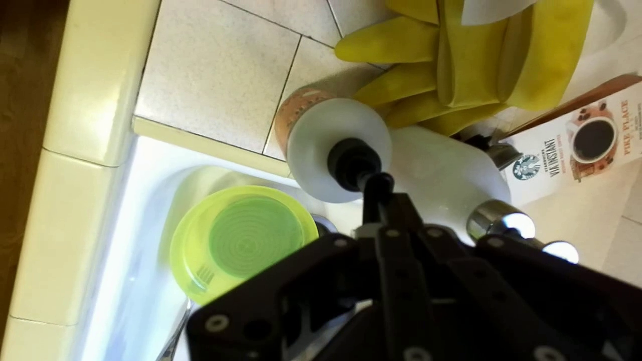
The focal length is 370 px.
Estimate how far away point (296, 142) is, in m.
0.22
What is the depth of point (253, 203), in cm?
46.3
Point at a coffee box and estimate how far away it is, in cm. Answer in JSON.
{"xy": [583, 139], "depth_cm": 36.6}
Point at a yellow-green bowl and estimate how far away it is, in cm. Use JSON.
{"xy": [248, 224], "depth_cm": 47.3}
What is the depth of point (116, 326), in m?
0.39
